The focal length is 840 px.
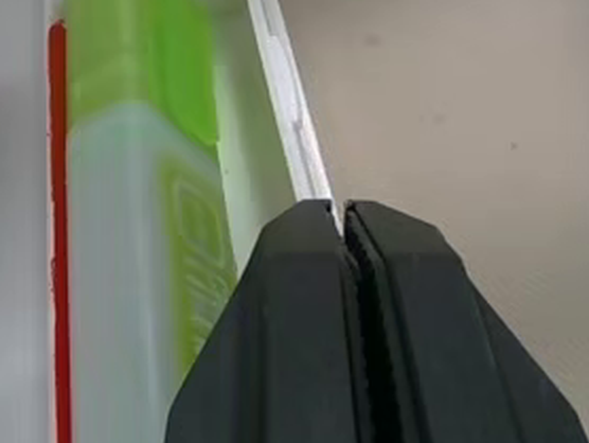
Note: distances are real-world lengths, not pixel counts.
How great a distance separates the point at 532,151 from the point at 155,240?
0.059 metres

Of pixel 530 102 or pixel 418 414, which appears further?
pixel 530 102

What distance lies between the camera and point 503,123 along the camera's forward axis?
13.3 centimetres

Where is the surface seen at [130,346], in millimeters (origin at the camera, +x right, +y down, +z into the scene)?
(-20, 15, 103)

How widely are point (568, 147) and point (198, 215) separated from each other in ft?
0.188

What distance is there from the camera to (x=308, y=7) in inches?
6.18

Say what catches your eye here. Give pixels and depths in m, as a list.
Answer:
- lime-green marker (149, 234): 0.110 m

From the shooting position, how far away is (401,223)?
0.089m

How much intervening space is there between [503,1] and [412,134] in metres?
0.032

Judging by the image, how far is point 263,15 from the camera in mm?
143

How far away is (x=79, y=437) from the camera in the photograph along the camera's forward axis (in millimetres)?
103

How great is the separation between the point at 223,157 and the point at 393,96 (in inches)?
1.19

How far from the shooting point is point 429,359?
67mm

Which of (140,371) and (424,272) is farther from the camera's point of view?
(140,371)

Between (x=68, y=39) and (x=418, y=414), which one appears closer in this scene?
(x=418, y=414)

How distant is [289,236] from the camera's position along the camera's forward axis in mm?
85

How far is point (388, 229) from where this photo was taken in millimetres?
86

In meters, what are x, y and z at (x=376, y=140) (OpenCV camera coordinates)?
(0.013, -0.013, 0.137)
